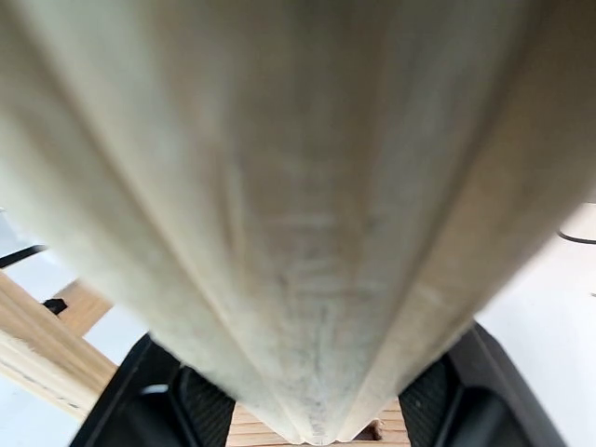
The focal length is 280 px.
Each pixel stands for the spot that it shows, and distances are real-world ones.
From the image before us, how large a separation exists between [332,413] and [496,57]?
7.7 centimetres

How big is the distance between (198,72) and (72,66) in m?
0.02

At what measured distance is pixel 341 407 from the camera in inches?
2.72

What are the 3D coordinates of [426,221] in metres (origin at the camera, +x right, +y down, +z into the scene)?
(0.018, -0.003, 0.044)

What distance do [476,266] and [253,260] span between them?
0.04 m

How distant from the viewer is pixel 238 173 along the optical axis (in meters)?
0.04

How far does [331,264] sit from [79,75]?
4.5 cm

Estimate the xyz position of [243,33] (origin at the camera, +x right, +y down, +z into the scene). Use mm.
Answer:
(-8, -26, 35)

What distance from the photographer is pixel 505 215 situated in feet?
0.15

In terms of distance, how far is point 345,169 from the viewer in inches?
1.59

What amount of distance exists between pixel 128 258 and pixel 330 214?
35 mm

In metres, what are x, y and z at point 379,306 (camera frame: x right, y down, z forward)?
(0.013, 0.012, 0.051)

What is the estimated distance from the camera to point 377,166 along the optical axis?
0.132 ft

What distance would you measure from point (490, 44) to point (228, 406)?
8.7 cm

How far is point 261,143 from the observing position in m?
0.04

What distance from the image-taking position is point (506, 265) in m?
0.05

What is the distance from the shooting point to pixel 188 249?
0.155 ft

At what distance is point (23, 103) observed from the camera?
40 mm
